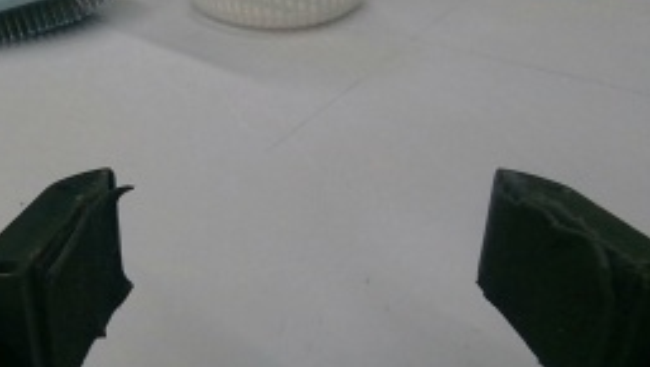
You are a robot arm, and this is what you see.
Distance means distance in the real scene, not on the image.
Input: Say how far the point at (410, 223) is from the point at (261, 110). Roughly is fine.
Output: 103mm.
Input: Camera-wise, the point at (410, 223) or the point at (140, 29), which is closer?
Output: The point at (410, 223).
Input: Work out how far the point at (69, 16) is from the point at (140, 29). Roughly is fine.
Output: 50mm.
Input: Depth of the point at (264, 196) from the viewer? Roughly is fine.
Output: 221mm.
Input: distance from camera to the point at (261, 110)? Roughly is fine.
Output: 272mm.
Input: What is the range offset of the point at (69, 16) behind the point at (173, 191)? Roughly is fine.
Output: 126mm.
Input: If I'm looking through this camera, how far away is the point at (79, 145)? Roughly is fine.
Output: 248mm.
